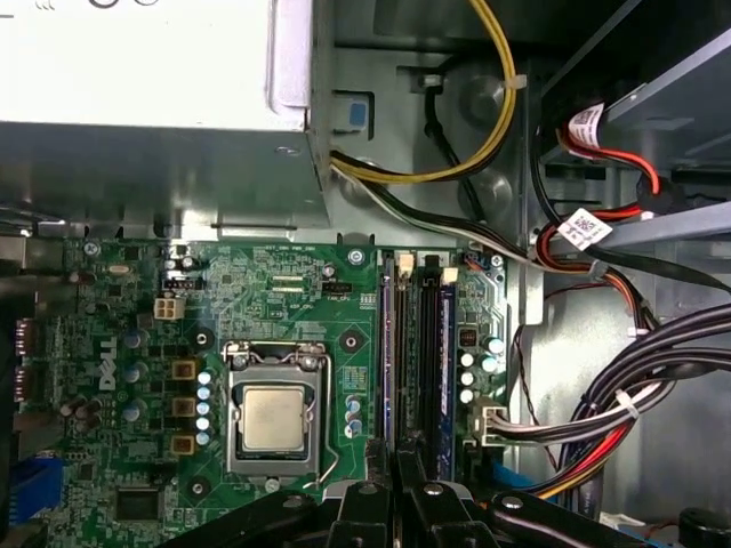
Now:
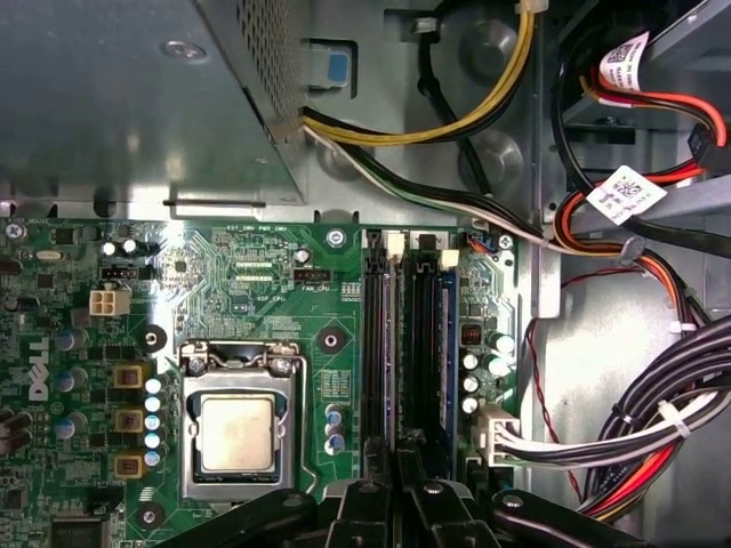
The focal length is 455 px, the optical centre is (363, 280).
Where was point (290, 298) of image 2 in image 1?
[318, 306]
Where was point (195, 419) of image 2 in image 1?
[238, 406]
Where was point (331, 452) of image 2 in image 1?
[350, 436]
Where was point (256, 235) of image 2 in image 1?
[290, 254]
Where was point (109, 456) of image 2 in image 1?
[165, 437]
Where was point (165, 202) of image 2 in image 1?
[212, 225]
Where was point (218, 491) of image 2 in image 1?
[256, 467]
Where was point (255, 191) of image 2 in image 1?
[288, 217]
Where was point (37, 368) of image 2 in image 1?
[106, 362]
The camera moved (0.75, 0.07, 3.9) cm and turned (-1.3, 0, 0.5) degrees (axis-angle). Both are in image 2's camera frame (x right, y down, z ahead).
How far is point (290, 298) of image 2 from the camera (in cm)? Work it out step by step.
Match in image 1: (318, 306)
Lens distortion: small
Corrected for the turn = (318, 306) rotated by (1.3, 0, -0.5) degrees = (318, 296)
Shift in x = 318 - 290 = 28 px
Pixels from centre = 318 - 363 = -45 px
Depth = (focal length · move right - pixels from centre · move ahead) / shift = (455 · 0.75 - (-45) · 3.9) / 28 = (341.25 - (-175.5)) / 28 = 516.75 / 28 = 18.5 cm
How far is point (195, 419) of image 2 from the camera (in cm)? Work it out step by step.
Match in image 1: (238, 406)
Lens distortion: small
Corrected for the turn = (238, 406) rotated by (1.3, 0, -0.5) degrees = (240, 396)
Shift in x = 240 - 195 = 45 px
Pixels from centre = 240 - 363 = -123 px
Depth = (focal length · move right - pixels from centre · move ahead) / shift = (455 · 0.75 - (-123) · 3.9) / 45 = (341.25 - (-479.7)) / 45 = 820.95 / 45 = 18.2 cm
